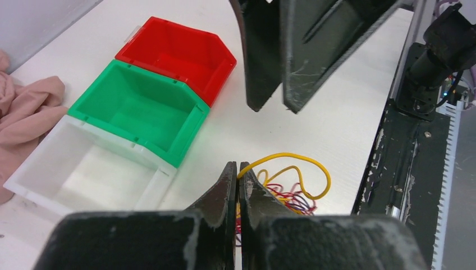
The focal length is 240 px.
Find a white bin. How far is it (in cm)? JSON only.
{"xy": [88, 171], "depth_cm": 40.2}
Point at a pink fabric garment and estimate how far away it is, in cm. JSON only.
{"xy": [32, 112], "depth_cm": 41.0}
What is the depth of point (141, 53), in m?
0.465
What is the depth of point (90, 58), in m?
0.516
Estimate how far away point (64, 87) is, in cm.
45.2
